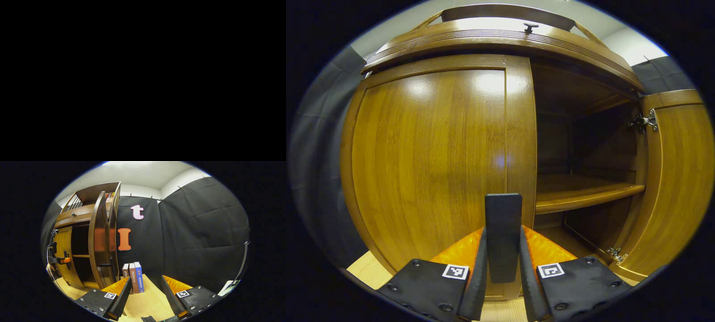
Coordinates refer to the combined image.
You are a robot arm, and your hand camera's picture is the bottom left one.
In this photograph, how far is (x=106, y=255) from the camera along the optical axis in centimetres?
35.8

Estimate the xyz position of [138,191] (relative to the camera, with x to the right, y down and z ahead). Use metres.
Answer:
(-0.151, -1.729, 1.552)

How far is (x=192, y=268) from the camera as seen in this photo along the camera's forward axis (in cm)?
59.3

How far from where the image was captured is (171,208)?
2.917 ft

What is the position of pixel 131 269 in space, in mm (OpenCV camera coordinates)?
(-79, 204, 462)

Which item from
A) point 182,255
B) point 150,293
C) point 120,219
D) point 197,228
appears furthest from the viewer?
point 120,219

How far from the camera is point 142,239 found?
3.248 ft

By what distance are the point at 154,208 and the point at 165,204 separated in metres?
0.211

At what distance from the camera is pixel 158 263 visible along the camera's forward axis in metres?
1.007

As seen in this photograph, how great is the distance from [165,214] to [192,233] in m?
0.596

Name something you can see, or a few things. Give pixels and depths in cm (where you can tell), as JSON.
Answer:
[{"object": "black cloth wall", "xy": [200, 239], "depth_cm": 53.9}, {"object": "shoe cabinet", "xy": [85, 216]}]

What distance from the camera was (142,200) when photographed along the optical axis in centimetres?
103.8

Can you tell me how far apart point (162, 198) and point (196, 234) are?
184.8 centimetres

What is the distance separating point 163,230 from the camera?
3.487ft

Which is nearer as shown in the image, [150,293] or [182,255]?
[150,293]

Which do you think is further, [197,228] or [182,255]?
[182,255]

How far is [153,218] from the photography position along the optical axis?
3.446 ft

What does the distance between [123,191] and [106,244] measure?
1.960m
